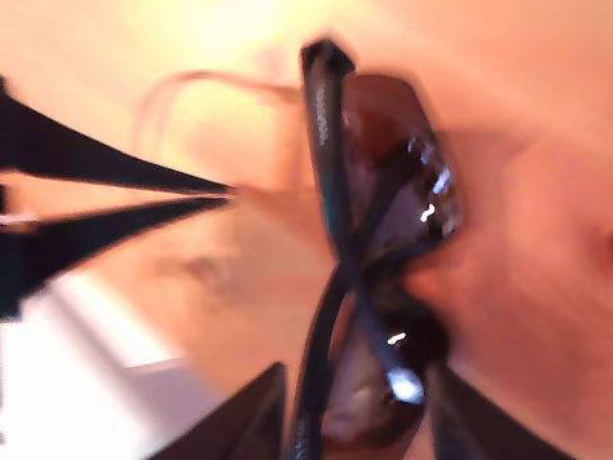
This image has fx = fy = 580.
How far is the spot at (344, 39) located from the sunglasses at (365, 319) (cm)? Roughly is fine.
roughly 12 cm

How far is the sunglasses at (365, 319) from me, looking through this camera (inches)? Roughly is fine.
roughly 7 in

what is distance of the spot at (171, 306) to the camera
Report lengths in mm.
roughly 280 mm

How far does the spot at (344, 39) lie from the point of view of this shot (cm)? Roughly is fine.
roughly 24 cm

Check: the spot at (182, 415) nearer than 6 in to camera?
nope

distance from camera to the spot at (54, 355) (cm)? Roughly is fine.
roughly 31 cm

